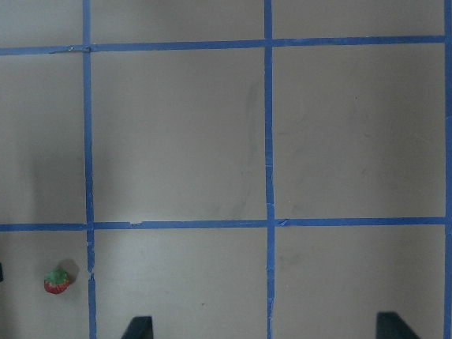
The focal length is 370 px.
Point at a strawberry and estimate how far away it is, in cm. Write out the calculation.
Location: (57, 280)
Edge pixels: (51, 271), (61, 291)
Apparent size = √((61 − 51)² + (291 − 271)²) = 22 px
True size ≈ 3.0 cm
Depth = focal length × true size / apparent size = 370 × 3.0 / 22 = 50.5 cm
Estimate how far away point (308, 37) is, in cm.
48.1
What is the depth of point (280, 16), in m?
0.481
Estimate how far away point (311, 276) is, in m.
0.492
